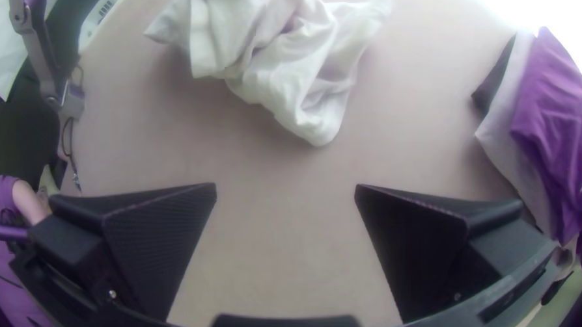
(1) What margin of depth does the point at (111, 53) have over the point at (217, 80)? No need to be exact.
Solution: The distance from the camera to the point at (111, 53) minus the distance to the point at (217, 80) comes out to 10 cm.
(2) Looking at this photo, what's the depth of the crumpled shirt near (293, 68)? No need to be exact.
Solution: The image puts the crumpled shirt near (293, 68) at a depth of 16 cm.
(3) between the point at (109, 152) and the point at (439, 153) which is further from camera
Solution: Between the point at (109, 152) and the point at (439, 153), the one lying at greater depth is the point at (109, 152).
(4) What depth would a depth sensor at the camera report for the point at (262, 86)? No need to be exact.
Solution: The point at (262, 86) appears at a camera distance of 17 cm.
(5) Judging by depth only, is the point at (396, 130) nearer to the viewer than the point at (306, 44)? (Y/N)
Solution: N.
